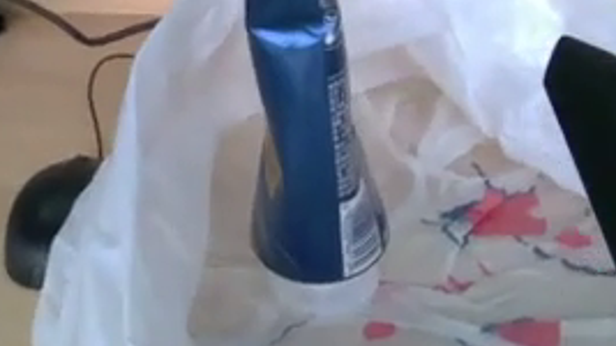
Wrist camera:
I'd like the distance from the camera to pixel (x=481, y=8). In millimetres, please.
361 mm
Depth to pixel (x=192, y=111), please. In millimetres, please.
313 mm
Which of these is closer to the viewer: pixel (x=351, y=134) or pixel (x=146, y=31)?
pixel (x=351, y=134)
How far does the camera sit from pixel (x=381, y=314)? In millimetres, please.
321 mm
